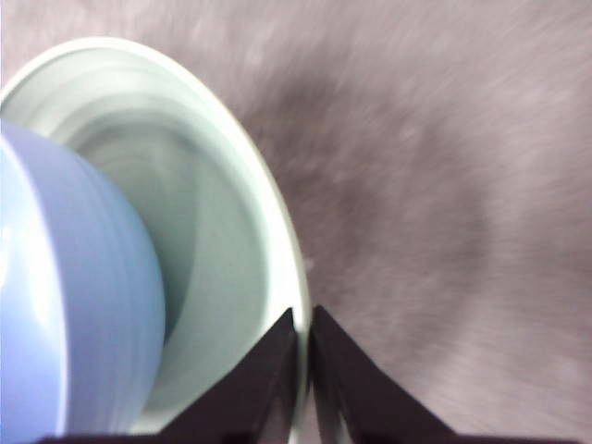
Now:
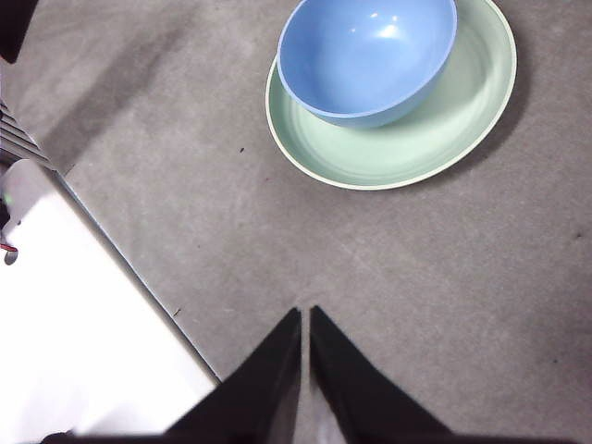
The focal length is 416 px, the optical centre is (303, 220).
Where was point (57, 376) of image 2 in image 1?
out of view
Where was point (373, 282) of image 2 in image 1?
out of view
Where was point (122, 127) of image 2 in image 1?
out of view
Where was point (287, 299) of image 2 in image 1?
out of view
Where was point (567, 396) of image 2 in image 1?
out of view
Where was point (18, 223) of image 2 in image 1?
out of view
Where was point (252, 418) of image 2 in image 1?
on the gripper
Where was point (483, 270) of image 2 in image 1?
out of view
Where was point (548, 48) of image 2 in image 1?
[403, 167]
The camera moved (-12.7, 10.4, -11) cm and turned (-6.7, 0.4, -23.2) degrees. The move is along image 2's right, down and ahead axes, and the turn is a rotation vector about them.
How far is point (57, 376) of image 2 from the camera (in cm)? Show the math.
In image 1: out of view, so can't triangulate
Depth ≈ 38.4 cm
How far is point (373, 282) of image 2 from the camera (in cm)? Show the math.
In image 1: out of view, so can't triangulate
Depth ≈ 31.6 cm
